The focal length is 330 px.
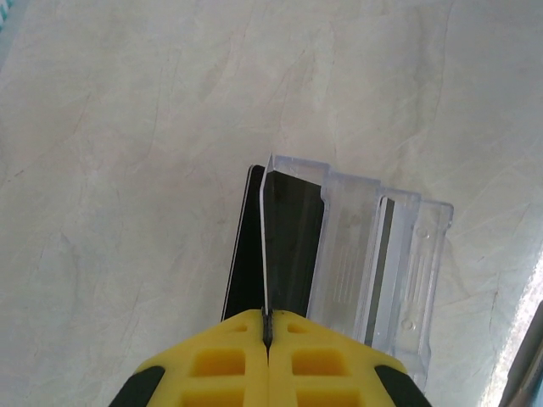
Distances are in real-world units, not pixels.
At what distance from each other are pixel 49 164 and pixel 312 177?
0.21 meters

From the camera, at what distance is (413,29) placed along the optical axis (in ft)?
0.76

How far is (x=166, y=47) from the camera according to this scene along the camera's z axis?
26.2 centimetres

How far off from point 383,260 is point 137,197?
0.612 ft

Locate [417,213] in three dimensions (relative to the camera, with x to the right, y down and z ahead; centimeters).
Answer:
(10.1, 0.6, 22.3)

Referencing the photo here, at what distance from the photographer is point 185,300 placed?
24.6cm

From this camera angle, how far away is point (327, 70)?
0.24 meters

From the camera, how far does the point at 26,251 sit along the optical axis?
27.0 centimetres

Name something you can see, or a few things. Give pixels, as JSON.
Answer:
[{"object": "black credit card", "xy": [293, 246]}]

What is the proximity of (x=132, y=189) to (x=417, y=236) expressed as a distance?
0.21 m

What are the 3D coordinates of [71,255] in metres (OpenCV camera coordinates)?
(-0.155, 0.041, 0.263)

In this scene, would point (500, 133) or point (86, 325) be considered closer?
point (500, 133)

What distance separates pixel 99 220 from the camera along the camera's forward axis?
0.26m

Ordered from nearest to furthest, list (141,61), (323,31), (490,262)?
(490,262) < (323,31) < (141,61)

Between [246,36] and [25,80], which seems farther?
[25,80]

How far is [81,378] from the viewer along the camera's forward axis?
0.26m

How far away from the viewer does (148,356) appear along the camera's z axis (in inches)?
9.74

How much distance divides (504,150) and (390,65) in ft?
0.31
